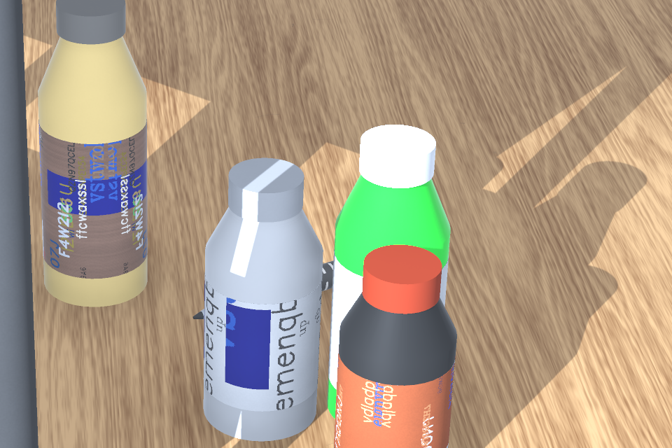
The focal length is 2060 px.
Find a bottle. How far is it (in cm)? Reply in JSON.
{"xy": [396, 355], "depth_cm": 78.1}
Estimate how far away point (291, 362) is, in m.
0.837
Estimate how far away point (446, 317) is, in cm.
79.4
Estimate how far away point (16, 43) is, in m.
0.597
